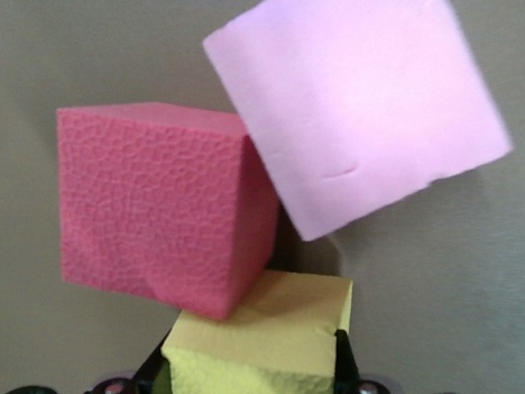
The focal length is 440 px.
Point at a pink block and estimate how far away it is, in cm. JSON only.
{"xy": [169, 199], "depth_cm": 13.1}
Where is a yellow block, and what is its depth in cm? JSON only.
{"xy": [251, 375], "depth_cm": 12.4}
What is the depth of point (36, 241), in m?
0.221
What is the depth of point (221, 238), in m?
0.130
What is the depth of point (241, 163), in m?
0.124
